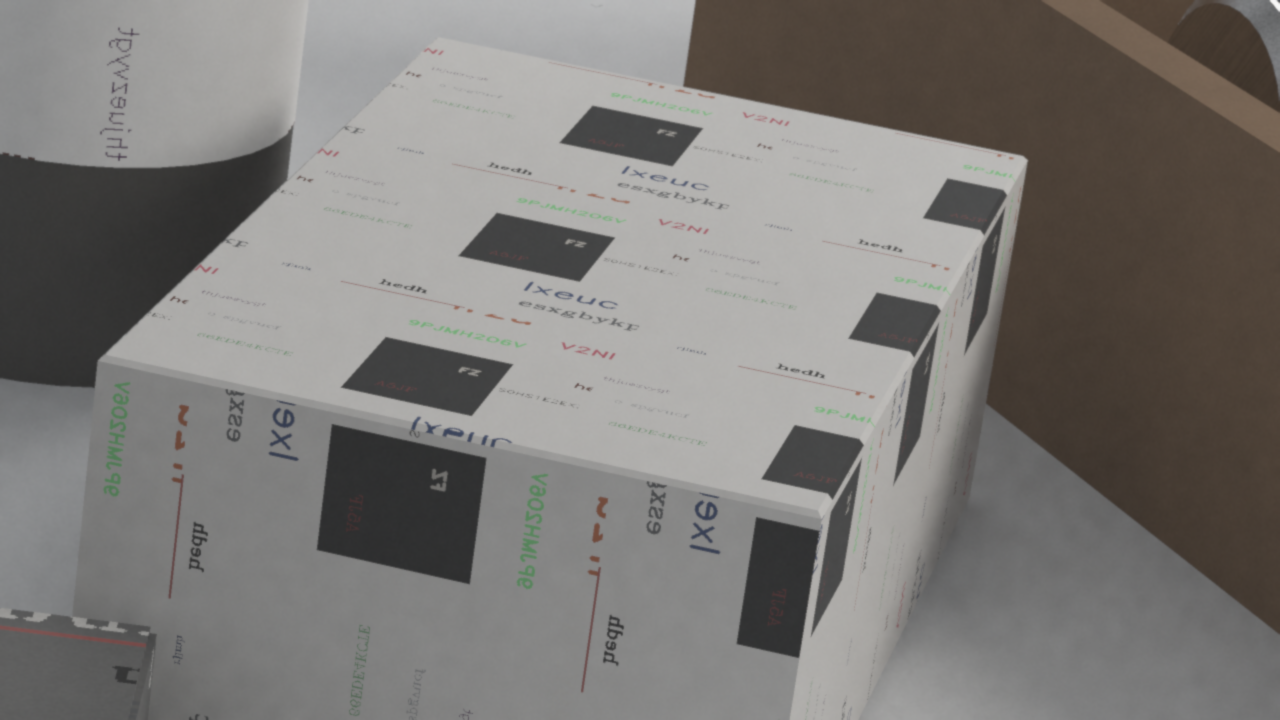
[request] Is the distance from the camera to the spot at pixel <14, 262> greater than the distance to the box at <554, 410>? (Y/N)
[reply] Y
[request] As seen in the photo, which lies farther from the camera: the spot at pixel <667, 76> or the spot at pixel <1069, 401>?
[reply] Ranking the spot at pixel <667, 76> and the spot at pixel <1069, 401> by depth, the farther comes out as the spot at pixel <667, 76>.
[request] does the spot at pixel <743, 223> sit further than 500 mm away from the lens
(Y/N)
[reply] Y
[request] What is the distance between the camera and the spot at pixel <1023, 452>? Measure in mm.
[reply] The spot at pixel <1023, 452> lies at roughly 859 mm from the camera.
[request] Estimate the distance that separates the spot at pixel <667, 76> and the spot at pixel <14, 262>. Measure in mm.
[reply] In the real scene, the spot at pixel <667, 76> and the spot at pixel <14, 262> are separated by 244 mm, point to point.
[request] How far into the scene is the spot at pixel <1077, 359>, counting from the camera? Measure in mm.
[reply] The range from the camera to the spot at pixel <1077, 359> is 851 mm.
[request] What's the z-distance of the spot at pixel <807, 557> from the camera? Measure in mm.
[reply] The camera's distance to the spot at pixel <807, 557> comes out to 659 mm.
[request] In three-dimensional space, how far apart are the box at <554, 410> and the spot at pixel <743, 223>? Measure in mm.
[reply] Going straight from the box at <554, 410> to the spot at pixel <743, 223> covers 92 mm.
